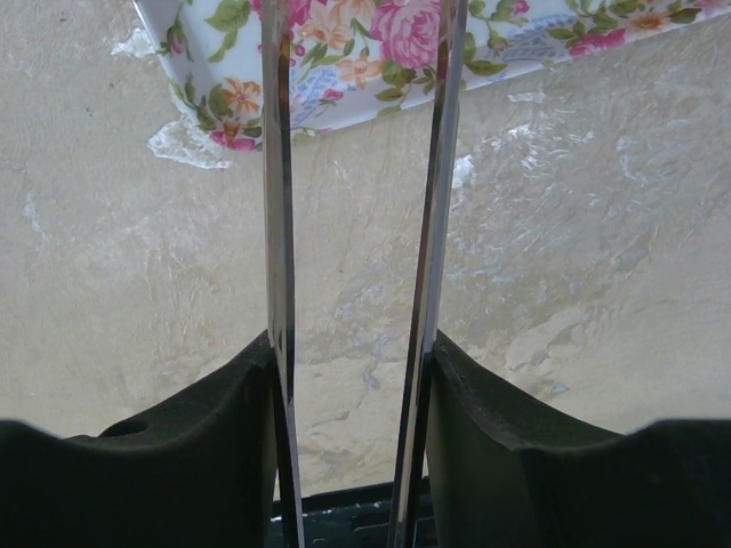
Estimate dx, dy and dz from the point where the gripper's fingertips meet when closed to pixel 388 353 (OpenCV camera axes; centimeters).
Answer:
(1.6, 2.5, 11.7)

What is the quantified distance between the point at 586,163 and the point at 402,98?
0.289 feet

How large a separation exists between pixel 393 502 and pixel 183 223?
23.6 cm

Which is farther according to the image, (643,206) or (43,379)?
(43,379)

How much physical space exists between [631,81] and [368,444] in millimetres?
237

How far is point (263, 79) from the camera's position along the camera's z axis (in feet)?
0.617

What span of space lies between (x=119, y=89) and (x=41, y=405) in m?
0.196

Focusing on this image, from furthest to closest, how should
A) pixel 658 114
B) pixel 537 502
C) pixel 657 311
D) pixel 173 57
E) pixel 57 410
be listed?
pixel 57 410, pixel 657 311, pixel 658 114, pixel 173 57, pixel 537 502

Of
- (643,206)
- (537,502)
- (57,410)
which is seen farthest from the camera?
(57,410)

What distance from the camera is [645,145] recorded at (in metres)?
0.209

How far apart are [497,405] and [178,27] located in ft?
0.539

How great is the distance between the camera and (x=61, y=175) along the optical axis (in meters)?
0.206

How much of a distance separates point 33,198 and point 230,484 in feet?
0.631

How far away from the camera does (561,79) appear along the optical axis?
0.193 metres

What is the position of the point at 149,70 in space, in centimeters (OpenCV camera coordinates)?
(-8.2, -7.7, 18.6)

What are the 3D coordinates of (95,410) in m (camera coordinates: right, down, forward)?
(-0.157, 0.079, 0.283)

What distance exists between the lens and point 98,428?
0.955 ft

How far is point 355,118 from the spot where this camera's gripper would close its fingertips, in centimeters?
8.2

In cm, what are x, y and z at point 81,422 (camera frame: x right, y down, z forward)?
(-16.9, 8.8, 28.8)

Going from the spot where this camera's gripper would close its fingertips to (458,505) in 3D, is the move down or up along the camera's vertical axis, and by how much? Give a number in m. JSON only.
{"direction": "down", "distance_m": 0.024}

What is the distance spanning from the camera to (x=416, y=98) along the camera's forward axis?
0.589ft

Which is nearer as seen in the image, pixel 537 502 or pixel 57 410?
pixel 537 502

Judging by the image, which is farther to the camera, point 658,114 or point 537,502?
point 658,114

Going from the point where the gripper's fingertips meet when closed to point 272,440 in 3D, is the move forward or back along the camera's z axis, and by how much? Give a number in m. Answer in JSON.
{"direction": "back", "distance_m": 0.035}

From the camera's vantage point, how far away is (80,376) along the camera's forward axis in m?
0.268

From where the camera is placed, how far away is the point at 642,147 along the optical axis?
0.209 metres

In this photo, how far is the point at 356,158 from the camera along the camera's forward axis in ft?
0.680
